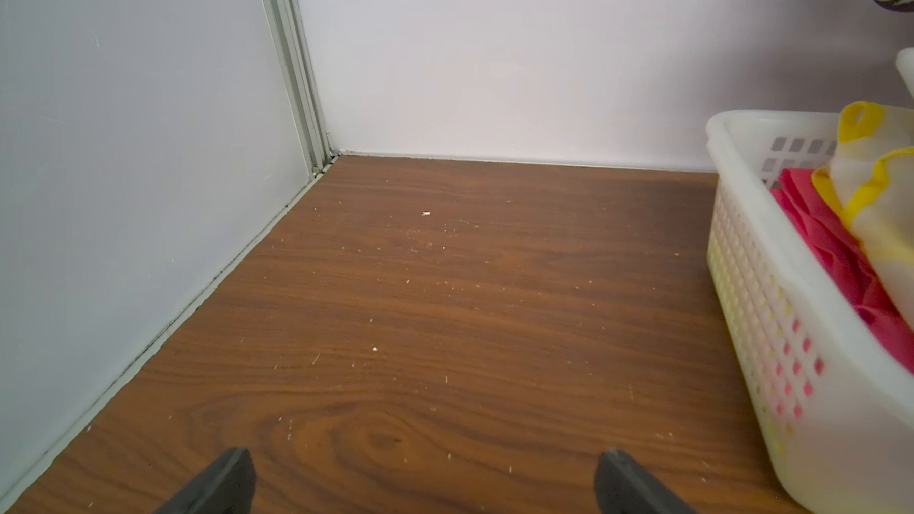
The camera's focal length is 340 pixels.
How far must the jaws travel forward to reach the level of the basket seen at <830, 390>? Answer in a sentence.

Along the tool axis, the basket seen at <830, 390> sits beyond the tool tip by 0.036 meters.

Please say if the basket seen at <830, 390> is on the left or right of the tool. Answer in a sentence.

The lateral correction needed for the basket seen at <830, 390> is to the right.

